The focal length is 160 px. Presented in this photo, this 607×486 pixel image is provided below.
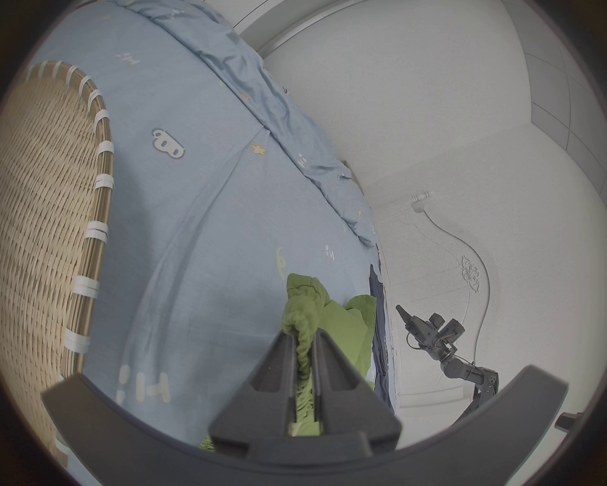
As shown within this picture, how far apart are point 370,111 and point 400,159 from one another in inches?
23.35

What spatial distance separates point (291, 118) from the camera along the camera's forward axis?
403 mm

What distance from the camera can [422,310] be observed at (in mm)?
780

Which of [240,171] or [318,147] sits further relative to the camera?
[318,147]

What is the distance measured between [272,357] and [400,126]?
5.833 ft

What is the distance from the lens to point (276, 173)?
13.29 inches

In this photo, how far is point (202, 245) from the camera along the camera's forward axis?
0.160 metres

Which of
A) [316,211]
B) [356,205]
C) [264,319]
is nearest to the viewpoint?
[264,319]

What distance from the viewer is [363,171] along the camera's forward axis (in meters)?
1.556

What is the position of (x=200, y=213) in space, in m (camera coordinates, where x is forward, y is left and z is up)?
(0.168, 0.118, 0.035)

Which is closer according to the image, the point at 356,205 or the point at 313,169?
the point at 313,169

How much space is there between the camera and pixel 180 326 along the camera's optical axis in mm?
114

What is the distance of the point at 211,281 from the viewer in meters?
0.156

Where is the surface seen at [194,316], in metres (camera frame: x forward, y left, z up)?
(0.128, 0.103, -0.068)

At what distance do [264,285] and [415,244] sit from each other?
1.138m

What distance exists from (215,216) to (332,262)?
31.5cm

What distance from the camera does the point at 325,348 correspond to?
2.72 inches

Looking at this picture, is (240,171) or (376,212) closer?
(240,171)

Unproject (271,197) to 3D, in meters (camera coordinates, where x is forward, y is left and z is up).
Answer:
(0.293, 0.060, 0.085)

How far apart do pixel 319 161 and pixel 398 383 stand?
3.746ft

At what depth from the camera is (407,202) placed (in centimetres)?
119.0

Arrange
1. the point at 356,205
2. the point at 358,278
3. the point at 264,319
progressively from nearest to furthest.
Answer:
the point at 264,319 < the point at 358,278 < the point at 356,205

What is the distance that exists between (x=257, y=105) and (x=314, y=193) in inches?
11.64
